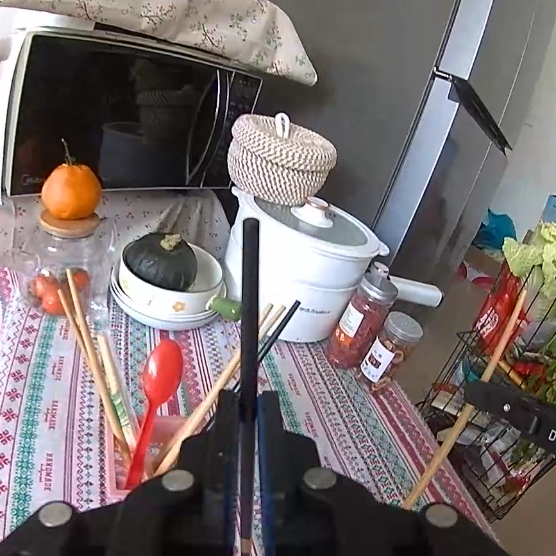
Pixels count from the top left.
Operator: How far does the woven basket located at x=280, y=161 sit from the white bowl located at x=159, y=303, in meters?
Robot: 0.254 m
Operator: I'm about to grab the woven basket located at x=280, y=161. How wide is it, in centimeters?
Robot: 15.4 cm
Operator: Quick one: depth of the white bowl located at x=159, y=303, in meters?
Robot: 0.500 m
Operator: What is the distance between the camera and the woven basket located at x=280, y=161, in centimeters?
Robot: 52.2 cm
